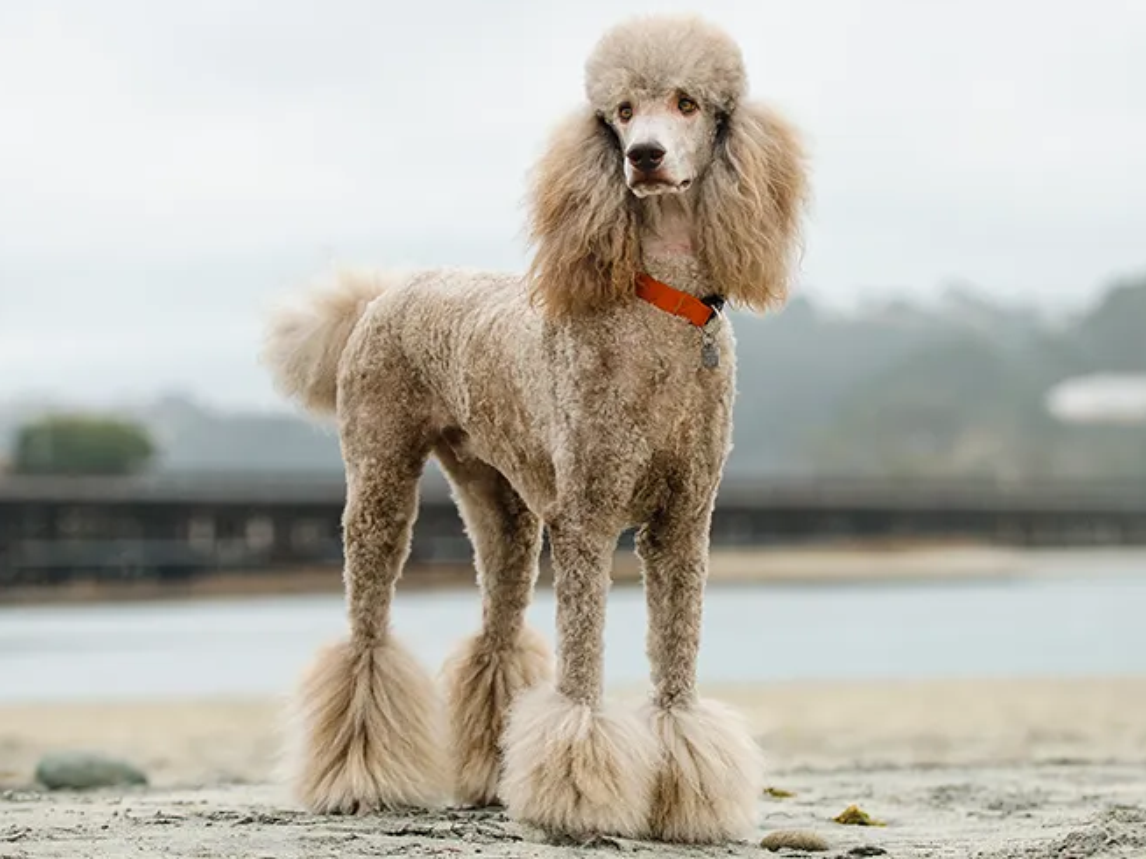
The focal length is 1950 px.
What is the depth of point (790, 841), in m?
6.14
